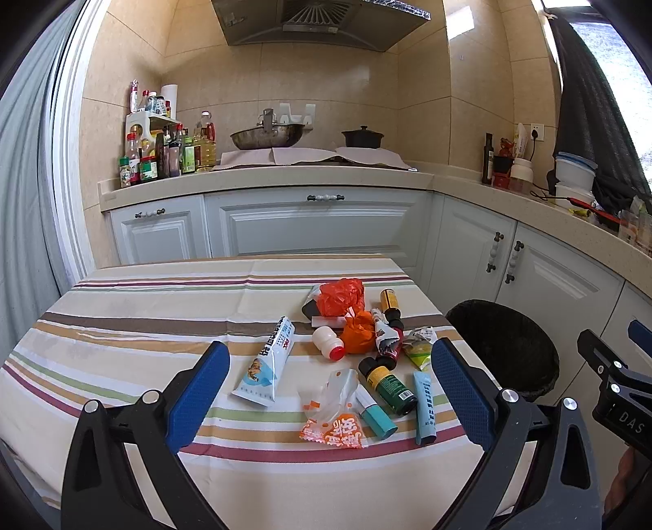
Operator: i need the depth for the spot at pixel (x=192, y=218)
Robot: roughly 27.8 inches
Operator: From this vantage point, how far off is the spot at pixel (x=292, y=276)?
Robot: roughly 17.6 inches
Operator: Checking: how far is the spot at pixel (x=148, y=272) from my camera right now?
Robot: roughly 17.4 inches
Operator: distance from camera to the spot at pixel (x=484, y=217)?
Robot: roughly 24.6 inches
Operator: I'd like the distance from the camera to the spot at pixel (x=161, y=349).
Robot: roughly 9.9 inches
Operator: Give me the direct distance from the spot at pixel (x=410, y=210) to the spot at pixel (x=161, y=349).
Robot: roughly 34.1 inches
